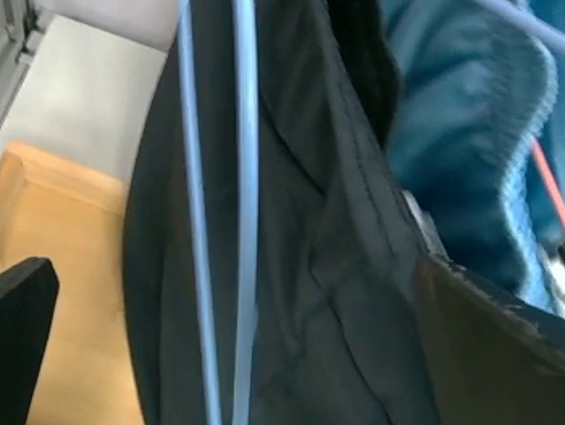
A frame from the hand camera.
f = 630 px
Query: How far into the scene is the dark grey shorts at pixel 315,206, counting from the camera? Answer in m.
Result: The depth is 0.298 metres.
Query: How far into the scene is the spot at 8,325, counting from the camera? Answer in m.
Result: The depth is 0.119 metres.
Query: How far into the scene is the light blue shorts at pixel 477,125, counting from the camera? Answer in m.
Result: The depth is 0.288 metres.
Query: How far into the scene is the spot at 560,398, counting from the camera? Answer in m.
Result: The depth is 0.087 metres.
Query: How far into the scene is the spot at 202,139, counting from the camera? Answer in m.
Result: The depth is 0.342 metres.
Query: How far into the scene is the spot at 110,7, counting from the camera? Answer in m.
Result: The depth is 0.607 metres.
